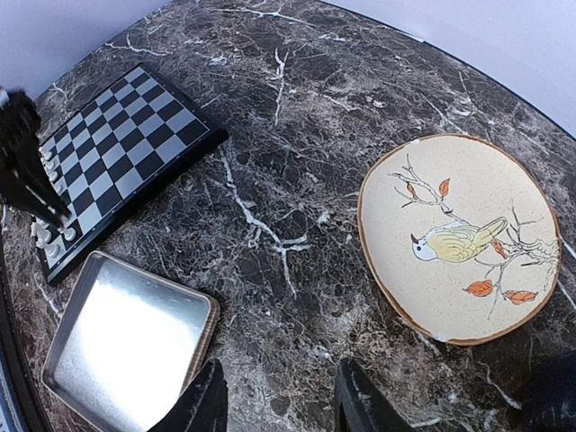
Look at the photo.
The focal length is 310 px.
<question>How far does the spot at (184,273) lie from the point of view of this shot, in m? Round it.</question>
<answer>0.28 metres</answer>
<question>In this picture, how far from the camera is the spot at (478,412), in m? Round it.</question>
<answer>0.18 metres</answer>
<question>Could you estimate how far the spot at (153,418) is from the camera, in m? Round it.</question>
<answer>0.22 metres</answer>
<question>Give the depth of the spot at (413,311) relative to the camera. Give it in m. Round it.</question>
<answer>0.21 metres</answer>
